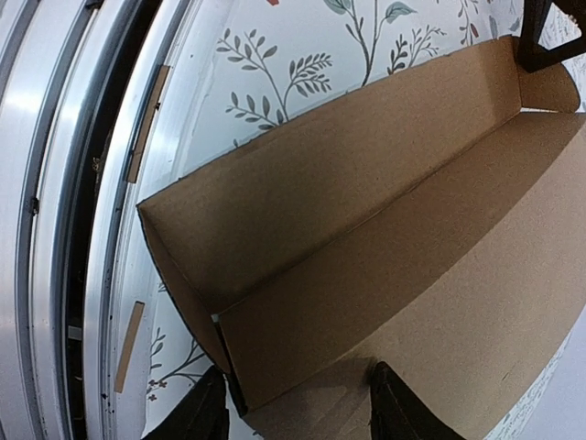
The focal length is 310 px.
Prompt: Say how far pixel x=557, y=205 is from the box at pixel x=439, y=302. A rough figure will do.
Response: about 10 cm

Prompt: How much distance separates the camera from pixel x=444, y=190? A rough figure will do.
Response: about 15 cm

Prompt: Checking: how far is pixel x=28, y=184 from my camera right now? A rough figure will do.
Response: about 9 cm

Prompt: i need the depth for pixel x=136, y=119
A rough figure will do.
Response: about 12 cm

Prompt: If I'm looking through this camera, how far away is the box at pixel x=439, y=302? A rough figure will do.
Response: about 10 cm

